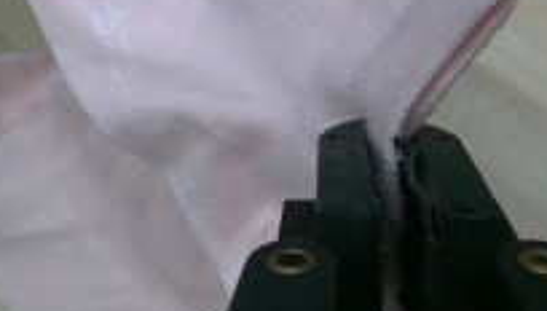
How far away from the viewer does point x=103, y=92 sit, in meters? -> 0.151 meters
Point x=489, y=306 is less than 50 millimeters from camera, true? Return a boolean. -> False
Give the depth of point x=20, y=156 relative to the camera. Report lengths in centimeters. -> 23.7 centimeters
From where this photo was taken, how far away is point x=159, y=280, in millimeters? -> 199 millimeters
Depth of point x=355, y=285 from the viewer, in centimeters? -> 7.6 centimeters
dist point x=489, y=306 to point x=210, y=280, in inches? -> 5.3 inches
